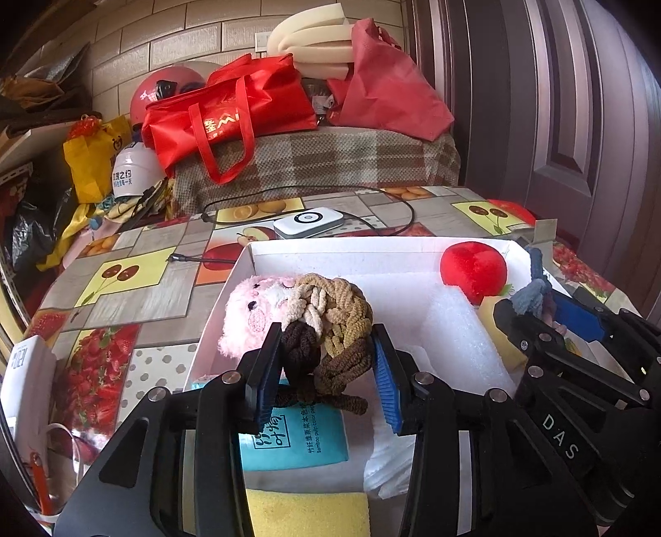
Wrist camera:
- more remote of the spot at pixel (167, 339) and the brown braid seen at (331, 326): The spot at pixel (167, 339).
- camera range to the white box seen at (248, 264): 230 millimetres.
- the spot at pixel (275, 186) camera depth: 554 millimetres.
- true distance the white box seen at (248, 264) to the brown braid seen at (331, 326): 145 millimetres.
